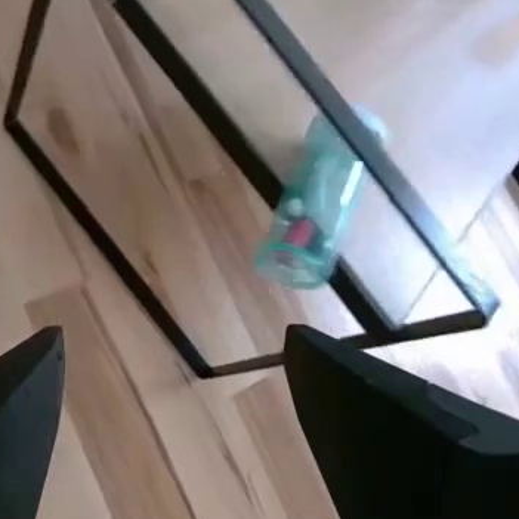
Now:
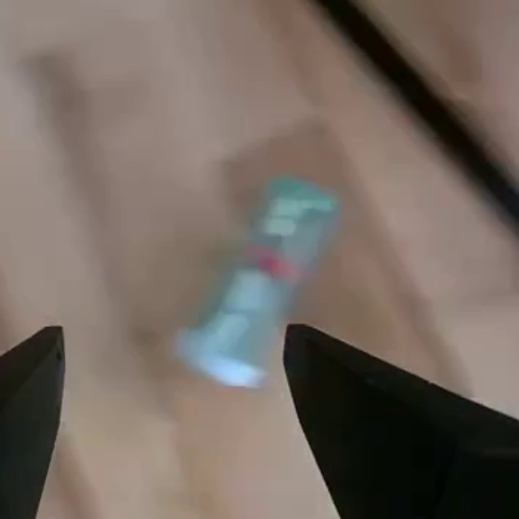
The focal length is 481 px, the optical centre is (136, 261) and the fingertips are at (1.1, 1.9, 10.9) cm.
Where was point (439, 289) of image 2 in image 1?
[142, 379]
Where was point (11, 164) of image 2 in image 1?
out of view
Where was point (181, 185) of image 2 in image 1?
[3, 315]
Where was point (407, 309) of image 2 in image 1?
[132, 390]
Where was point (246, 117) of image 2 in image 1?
[44, 276]
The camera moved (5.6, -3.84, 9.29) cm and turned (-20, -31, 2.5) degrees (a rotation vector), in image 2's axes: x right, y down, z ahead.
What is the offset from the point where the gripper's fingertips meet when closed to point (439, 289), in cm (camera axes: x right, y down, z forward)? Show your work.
Match in image 1: (142, 379)
Lens distortion: small
Corrected for the turn = (142, 379) rotated by (20, 31, -2.5) degrees = (434, 203)
Parallax in y = 203 − 289 = -86 px
Pixels from centre = 203 − 261 = -58 px
Depth = (focal length × move down − pixels from centre × move ahead) / parallax = (481 × (-3.84) − (-58) × 9.29) / (-86) = (-1847.04 − (-538.82)) / (-86) = -1308.22 / (-86) = 15.2 cm
Right of the camera = (x − centre x) × depth / focal length = (439 − 136) × 15.2 / 481 = 9.6 cm
Down from the camera = (y − centre y) × depth / focal length = (289 − 261) × 15.2 / 481 = 0.9 cm
Offset = (right, down, depth) − fingertips = (9.6, 0.9, 15.2) − (1.1, 1.9, 10.9) = (8.5, -1.0, 4.3) cm
Between the fingers? no
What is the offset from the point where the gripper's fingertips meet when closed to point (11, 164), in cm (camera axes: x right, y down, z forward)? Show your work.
Match in image 1: out of view, so can't triangulate
Depth by eye ≈ 17.1 cm
Right of the camera = (x − centre x) × depth / focal length = (11 − 136) × 17.1 / 481 = -4.4 cm
Down from the camera = (y − centre y) × depth / focal length = (164 − 261) × 17.1 / 481 = -3.4 cm
Offset = (right, down, depth) − fingertips = (-4.4, -3.4, 17.1) − (1.1, 1.9, 10.9) = (-5.5, -5.3, 6.2) cm
Between the fingers? no
